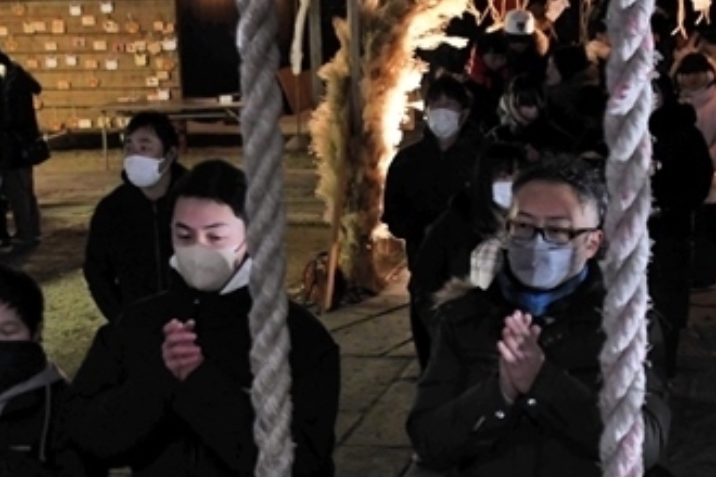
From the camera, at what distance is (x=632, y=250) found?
2029mm

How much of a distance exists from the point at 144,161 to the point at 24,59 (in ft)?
41.0

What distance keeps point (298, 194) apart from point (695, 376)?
707 cm

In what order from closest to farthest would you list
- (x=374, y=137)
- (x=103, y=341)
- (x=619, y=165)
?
1. (x=619, y=165)
2. (x=103, y=341)
3. (x=374, y=137)

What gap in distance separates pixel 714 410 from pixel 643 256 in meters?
6.37

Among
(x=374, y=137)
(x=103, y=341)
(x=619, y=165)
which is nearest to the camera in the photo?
(x=619, y=165)

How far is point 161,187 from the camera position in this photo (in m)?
6.40

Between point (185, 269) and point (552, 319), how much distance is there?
2.90 ft

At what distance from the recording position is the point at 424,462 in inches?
134

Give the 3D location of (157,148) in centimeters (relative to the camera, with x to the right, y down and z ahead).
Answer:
(-85, -38, 635)

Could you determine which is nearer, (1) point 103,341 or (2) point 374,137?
(1) point 103,341

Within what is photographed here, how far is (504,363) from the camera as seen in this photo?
9.93ft

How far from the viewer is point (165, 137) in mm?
6398

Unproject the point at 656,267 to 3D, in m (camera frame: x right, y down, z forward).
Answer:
(1.38, 0.14, 6.96)

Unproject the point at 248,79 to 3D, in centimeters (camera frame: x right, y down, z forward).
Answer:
(-15, -22, 210)

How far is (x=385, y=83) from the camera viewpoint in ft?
34.2

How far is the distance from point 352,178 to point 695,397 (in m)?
3.16

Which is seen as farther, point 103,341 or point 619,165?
point 103,341

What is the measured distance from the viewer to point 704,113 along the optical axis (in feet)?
29.9

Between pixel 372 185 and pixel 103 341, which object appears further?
pixel 372 185

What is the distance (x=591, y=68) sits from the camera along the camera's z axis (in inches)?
395

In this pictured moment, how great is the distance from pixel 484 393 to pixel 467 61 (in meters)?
11.2

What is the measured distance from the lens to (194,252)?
140 inches
